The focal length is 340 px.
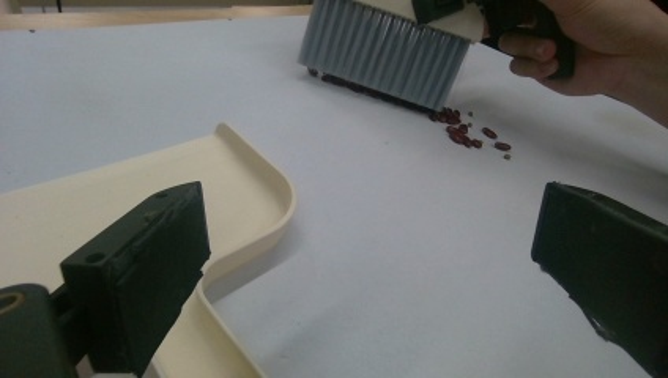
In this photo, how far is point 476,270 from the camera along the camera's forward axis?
0.653ft

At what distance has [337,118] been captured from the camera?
0.974ft

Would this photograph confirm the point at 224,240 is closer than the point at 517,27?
Yes

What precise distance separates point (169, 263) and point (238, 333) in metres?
0.084

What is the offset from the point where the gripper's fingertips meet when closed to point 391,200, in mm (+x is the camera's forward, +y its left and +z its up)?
(118, -29, -6)

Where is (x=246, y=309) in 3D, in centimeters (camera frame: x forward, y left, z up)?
(15.3, 3.9, -5.4)

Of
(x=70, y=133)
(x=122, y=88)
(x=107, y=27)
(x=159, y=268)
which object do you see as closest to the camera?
(x=159, y=268)

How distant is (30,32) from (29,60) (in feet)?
0.195

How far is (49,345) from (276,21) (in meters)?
0.487

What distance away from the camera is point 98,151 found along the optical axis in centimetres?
20.7

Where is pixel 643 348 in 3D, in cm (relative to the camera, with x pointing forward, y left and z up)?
(6.4, -5.8, -3.0)

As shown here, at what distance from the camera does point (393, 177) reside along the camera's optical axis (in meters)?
0.251

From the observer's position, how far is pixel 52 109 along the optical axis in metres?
0.228

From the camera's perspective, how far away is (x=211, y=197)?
0.196 m

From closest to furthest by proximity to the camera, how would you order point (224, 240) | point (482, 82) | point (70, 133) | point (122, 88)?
point (224, 240) < point (70, 133) < point (122, 88) < point (482, 82)

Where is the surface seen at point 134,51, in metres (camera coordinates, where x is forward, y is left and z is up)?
(0.315, 0.185, 0.128)

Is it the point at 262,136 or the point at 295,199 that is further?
the point at 262,136

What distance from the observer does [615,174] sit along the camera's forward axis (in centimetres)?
32.8

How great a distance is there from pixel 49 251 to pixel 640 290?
0.205 meters

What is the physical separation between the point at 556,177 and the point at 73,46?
0.442 meters

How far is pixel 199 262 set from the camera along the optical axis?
8.6 cm

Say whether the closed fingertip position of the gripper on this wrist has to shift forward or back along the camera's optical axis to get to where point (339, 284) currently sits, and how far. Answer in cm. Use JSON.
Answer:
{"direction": "forward", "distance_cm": 6.1}

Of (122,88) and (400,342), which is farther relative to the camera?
(122,88)

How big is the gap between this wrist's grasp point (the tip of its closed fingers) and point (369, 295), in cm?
7.9

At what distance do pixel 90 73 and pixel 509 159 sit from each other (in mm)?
360

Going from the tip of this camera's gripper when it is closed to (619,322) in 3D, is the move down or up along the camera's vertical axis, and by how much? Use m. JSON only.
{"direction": "down", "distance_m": 0.025}

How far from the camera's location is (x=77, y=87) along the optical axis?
0.829 ft
